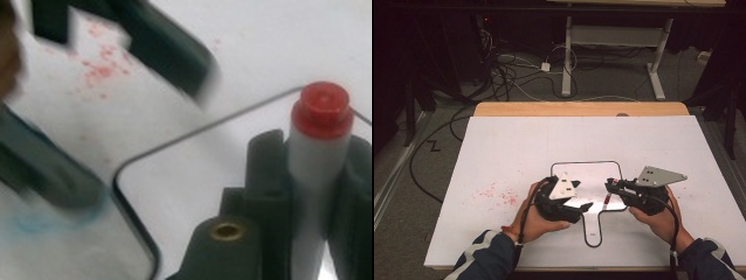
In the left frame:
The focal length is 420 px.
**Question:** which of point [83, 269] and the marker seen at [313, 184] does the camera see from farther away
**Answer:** Point [83, 269] is more distant.

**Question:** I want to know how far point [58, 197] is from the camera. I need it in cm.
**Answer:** I'd estimate 13 centimetres.

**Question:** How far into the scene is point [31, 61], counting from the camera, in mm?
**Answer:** Somewhere near 362 millimetres.

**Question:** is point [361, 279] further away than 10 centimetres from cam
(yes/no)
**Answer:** no

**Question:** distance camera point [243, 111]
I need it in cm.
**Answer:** Close to 29 centimetres.

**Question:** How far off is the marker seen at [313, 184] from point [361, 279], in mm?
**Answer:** That's roughly 20 millimetres.

